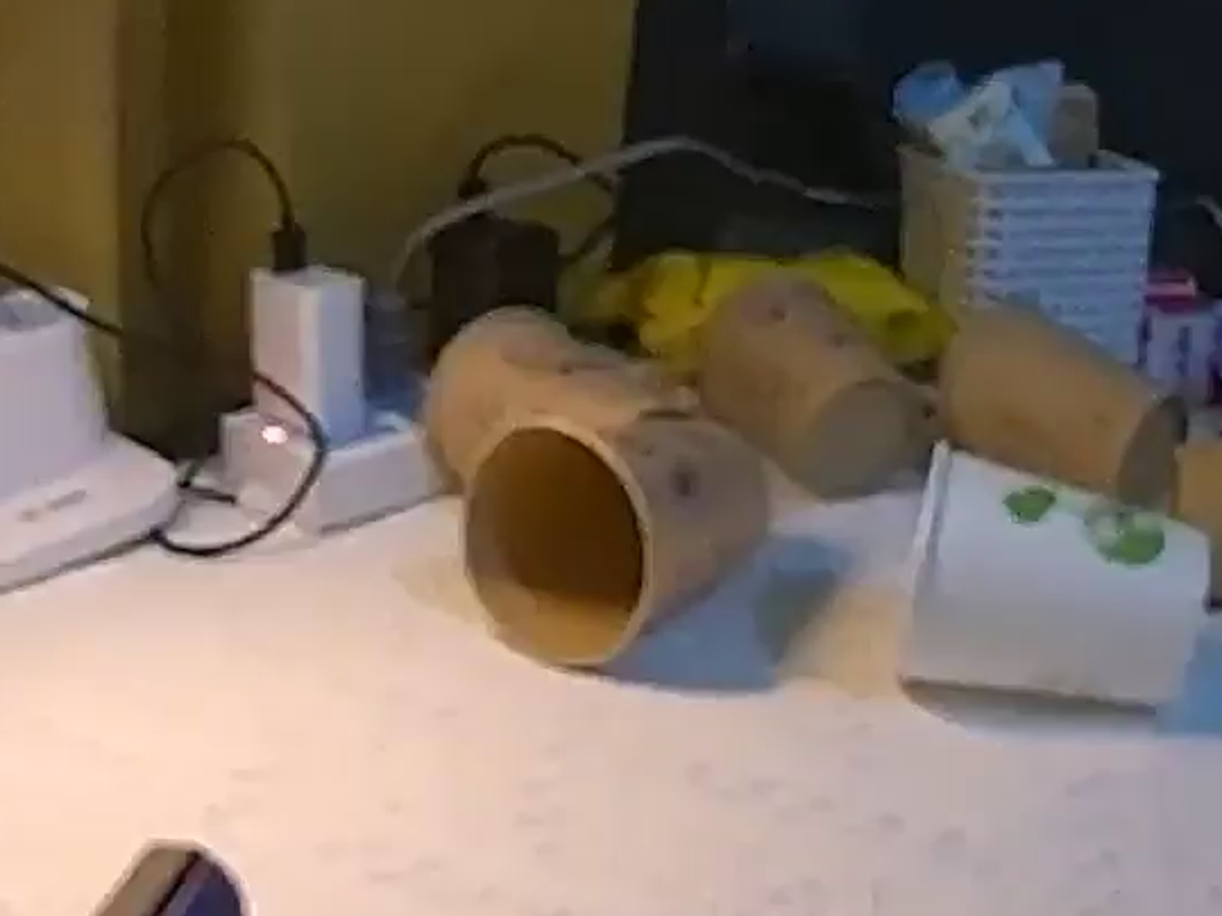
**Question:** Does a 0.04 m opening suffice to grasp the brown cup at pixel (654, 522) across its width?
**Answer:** nope

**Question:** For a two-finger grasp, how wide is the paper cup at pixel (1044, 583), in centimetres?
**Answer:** about 5.7 cm

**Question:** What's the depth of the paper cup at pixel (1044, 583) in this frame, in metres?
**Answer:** about 0.368 m

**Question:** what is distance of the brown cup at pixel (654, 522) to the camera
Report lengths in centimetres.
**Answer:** about 39.0 cm

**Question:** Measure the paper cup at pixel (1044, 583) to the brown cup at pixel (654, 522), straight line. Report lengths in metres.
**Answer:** about 0.109 m

